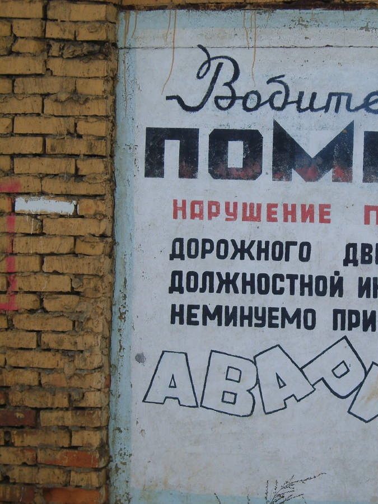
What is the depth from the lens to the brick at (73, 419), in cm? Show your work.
Edge pixels: (40, 419), (107, 418)
Actual span parallel to the image plane ≈ 26.6 cm
Span in the image = √((107 - 40)² + (419 - 418)²) = 67 px
Focal length ≈ 1400 px
Distance = focal length × actual span / span in the image = 1400 × 26.6 / 67 = 555.8 cm
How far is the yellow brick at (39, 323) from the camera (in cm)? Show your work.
Edge pixels: (13, 321), (73, 322)
Actual span parallel to the image plane ≈ 23.7 cm
Span in the image = √((73 - 13)² + (322 - 321)²) = 60 px
Distance = focal length × actual span / span in the image = 1400 × 23.7 / 60 = 553.0 cm
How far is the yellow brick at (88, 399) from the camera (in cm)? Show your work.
Edge pixels: (74, 402), (107, 403)
Actual span parallel to the image plane ≈ 13.1 cm
Span in the image = √((107 - 74)² + (403 - 402)²) = 33 px
Distance = focal length × actual span / span in the image = 1400 × 13.1 / 33 = 555.8 cm
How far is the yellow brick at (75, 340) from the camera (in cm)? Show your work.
Edge pixels: (41, 341), (100, 341)
Actual span parallel to the image plane ≈ 23.7 cm
Span in the image = 100 - 41 = 59 px
Distance = focal length × actual span / span in the image = 1400 × 23.7 / 59 = 562.4 cm
